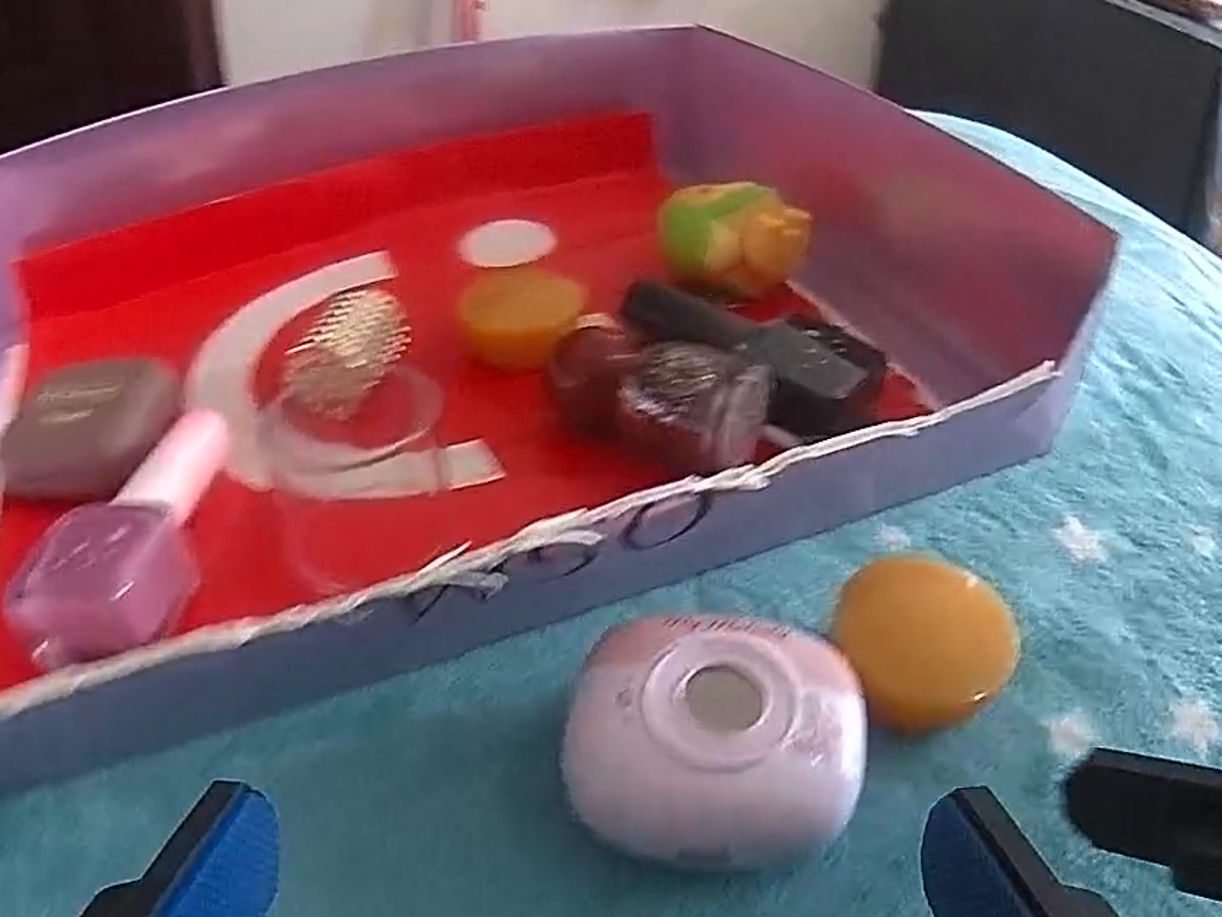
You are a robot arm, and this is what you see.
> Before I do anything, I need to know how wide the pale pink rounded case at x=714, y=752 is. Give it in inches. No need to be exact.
~2in.
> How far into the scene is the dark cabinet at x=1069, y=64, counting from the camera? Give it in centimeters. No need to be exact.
~100cm.
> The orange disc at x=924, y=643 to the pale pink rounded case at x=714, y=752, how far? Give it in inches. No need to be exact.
~2in.
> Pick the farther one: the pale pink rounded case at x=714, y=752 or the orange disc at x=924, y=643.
The orange disc.
